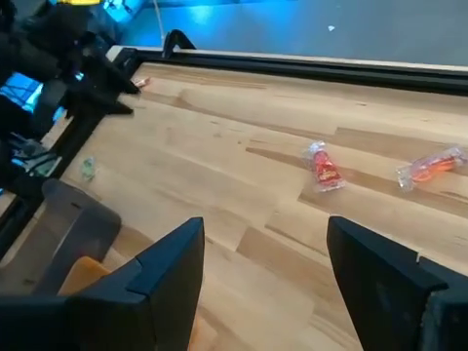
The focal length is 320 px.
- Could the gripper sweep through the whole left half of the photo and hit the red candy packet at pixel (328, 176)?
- no
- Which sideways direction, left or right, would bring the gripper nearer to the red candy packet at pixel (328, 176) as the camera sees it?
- right
